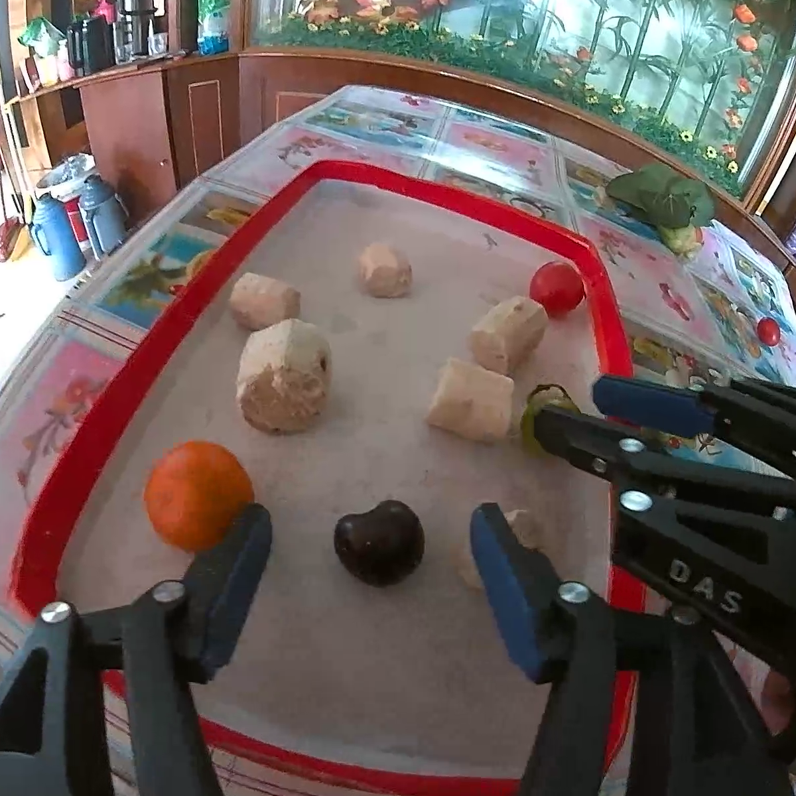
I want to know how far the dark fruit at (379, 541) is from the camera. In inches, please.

4.6 in

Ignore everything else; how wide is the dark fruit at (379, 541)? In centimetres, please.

2.8 cm

